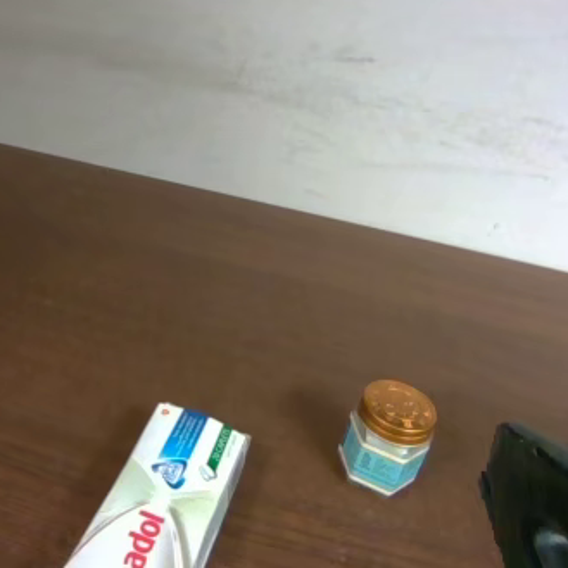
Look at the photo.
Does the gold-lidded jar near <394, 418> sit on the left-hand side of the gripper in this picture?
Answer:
Nope.
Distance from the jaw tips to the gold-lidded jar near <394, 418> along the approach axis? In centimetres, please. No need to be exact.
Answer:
15 centimetres.
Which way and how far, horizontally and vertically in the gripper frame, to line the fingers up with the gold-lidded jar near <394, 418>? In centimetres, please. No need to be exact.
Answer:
Right by 9 centimetres / down by 13 centimetres.
